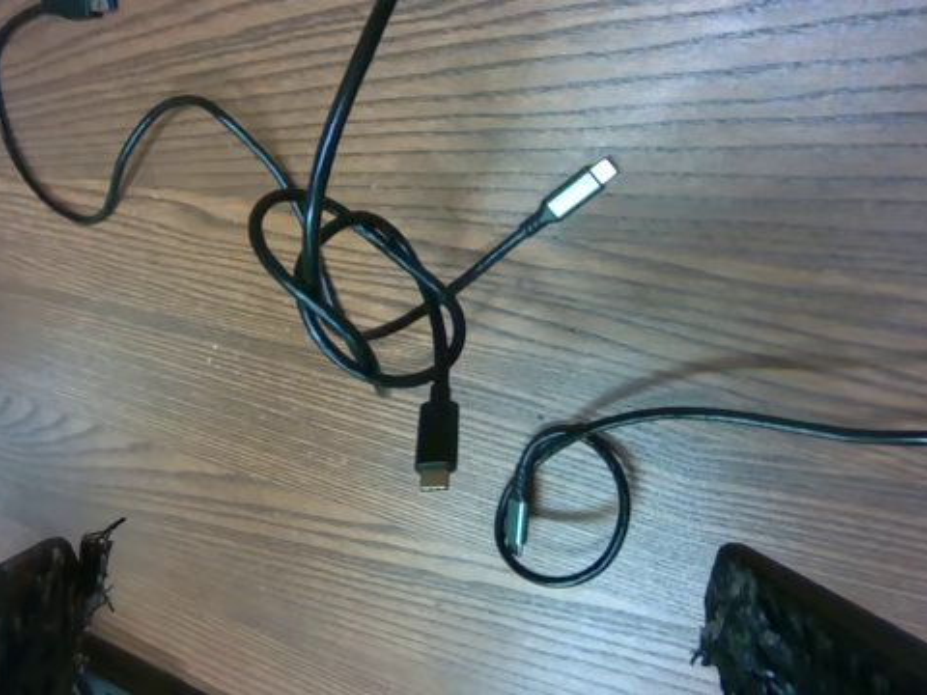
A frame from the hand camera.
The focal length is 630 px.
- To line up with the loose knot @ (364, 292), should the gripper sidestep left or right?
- Left
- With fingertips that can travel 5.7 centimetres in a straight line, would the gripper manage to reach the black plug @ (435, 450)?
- Nope
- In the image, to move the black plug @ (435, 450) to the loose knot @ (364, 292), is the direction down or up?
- Up
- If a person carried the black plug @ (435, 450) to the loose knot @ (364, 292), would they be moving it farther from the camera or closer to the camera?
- Farther
